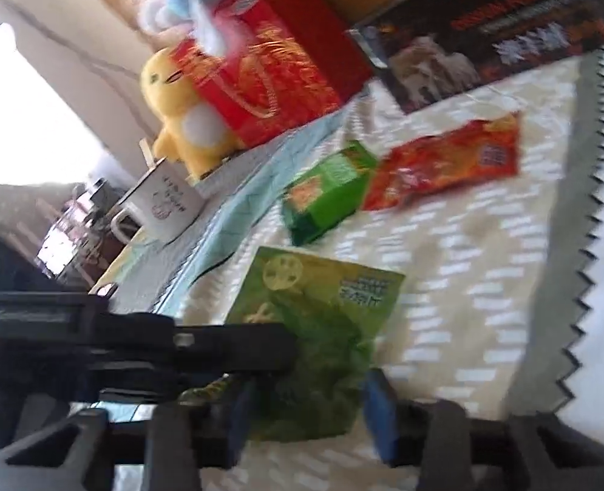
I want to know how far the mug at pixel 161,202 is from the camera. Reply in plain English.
The depth is 56.0 centimetres.
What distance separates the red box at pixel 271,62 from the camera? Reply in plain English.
Looks like 54.4 centimetres.
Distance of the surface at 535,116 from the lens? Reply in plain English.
Its depth is about 22.6 centimetres.
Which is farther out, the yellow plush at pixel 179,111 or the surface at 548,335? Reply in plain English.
The yellow plush at pixel 179,111 sits farther back.
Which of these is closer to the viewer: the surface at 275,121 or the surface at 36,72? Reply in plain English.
That would be the surface at 275,121.
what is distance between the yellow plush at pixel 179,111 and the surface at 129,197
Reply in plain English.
About 19.5 centimetres apart.
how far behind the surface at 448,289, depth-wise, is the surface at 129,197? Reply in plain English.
Looks like 37.3 centimetres.
